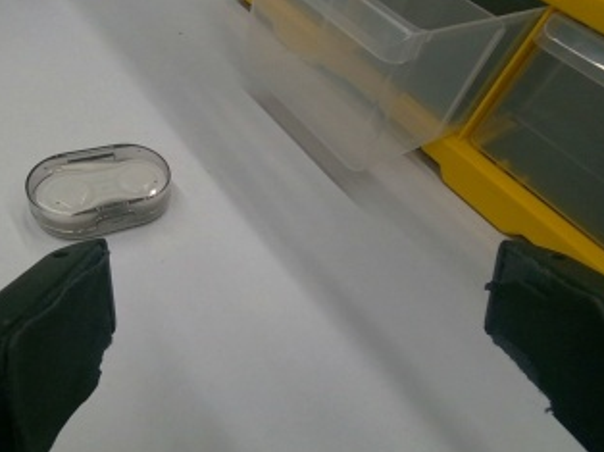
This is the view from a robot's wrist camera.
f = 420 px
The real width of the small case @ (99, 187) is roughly 2.5 inches.
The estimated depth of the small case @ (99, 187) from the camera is 7.8 inches.
